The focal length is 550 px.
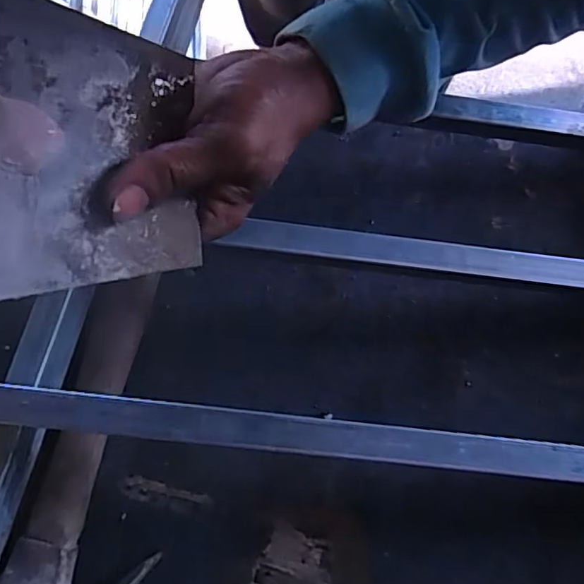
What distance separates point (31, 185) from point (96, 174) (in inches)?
1.05

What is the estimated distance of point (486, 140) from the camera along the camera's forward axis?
1.397 feet

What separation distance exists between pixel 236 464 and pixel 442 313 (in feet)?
0.559

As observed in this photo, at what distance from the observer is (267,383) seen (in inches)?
15.39

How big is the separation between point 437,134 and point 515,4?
5.87 inches

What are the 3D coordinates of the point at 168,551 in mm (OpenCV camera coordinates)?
(-75, 156, 367)

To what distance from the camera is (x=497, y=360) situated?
38.1 centimetres

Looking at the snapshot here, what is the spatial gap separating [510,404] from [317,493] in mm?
139

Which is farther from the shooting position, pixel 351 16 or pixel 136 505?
pixel 136 505

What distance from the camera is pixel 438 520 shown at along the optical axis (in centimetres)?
35.7

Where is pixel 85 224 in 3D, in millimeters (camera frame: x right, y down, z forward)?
(-87, -30, 237)

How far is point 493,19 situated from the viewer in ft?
0.936

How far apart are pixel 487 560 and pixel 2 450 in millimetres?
289

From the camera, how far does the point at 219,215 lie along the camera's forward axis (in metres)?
0.269

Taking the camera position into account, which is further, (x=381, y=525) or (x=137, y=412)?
(x=381, y=525)

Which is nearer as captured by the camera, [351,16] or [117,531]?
[351,16]

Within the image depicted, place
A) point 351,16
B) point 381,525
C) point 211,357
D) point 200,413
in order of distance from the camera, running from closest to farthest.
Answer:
point 351,16, point 200,413, point 381,525, point 211,357

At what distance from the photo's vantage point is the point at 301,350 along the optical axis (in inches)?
15.56

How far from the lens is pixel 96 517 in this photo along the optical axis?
371 mm

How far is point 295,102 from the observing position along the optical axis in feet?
0.855

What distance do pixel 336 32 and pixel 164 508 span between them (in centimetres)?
30.5

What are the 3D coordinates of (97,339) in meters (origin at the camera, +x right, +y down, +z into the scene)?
(-0.129, 0.029, 0.382)

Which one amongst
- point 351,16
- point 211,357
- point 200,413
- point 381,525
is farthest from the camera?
point 211,357
